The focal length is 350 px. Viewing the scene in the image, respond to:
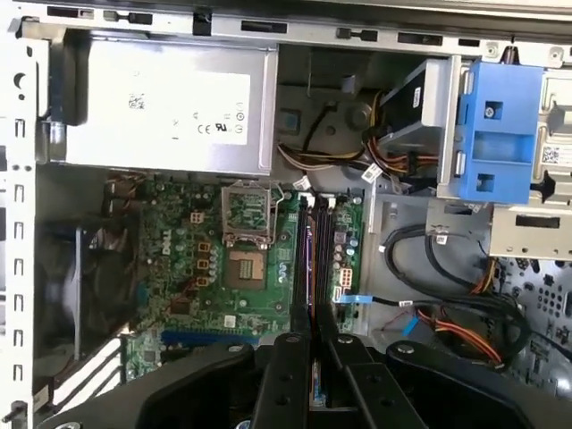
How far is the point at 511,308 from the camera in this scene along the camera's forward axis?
0.33m

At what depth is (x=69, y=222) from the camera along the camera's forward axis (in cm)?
24.0

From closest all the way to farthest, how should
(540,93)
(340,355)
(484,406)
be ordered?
(484,406) < (340,355) < (540,93)

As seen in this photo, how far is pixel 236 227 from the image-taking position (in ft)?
1.20

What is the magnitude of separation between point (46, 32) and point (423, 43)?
0.22 metres

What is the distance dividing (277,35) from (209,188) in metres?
0.19

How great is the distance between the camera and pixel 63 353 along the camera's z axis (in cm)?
24.9

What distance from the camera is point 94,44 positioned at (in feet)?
0.70

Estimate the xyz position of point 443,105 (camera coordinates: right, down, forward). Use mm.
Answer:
(96, -69, 216)

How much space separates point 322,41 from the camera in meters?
0.21

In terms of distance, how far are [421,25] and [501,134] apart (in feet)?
0.27

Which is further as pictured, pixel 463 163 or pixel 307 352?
pixel 463 163

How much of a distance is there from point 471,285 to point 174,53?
1.149 ft

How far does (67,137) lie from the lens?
21.9cm

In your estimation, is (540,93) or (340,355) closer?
(340,355)

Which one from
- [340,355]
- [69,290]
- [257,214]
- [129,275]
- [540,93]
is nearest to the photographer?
[340,355]

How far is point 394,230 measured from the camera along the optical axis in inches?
15.08

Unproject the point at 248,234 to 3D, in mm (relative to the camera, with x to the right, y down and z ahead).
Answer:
(-40, 16, 363)

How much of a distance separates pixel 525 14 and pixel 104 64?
24.9cm

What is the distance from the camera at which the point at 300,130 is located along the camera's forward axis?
14.55 inches

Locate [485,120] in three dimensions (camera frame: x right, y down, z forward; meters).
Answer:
(0.118, -0.059, 0.208)

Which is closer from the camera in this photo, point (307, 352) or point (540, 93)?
point (307, 352)

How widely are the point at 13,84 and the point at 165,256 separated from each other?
0.21 meters
